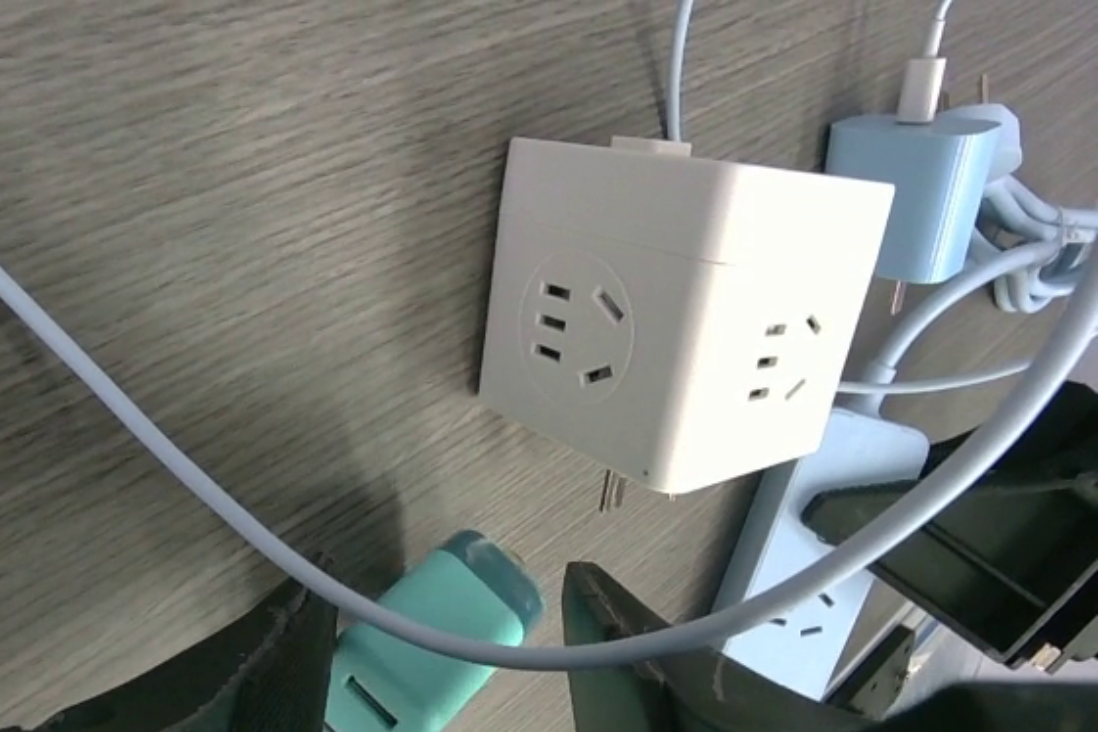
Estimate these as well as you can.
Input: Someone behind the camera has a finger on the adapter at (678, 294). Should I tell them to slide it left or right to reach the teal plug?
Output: Left
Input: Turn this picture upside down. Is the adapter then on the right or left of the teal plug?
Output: Left
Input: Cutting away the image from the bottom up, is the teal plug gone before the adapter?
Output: Yes
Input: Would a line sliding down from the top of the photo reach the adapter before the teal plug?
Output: Yes
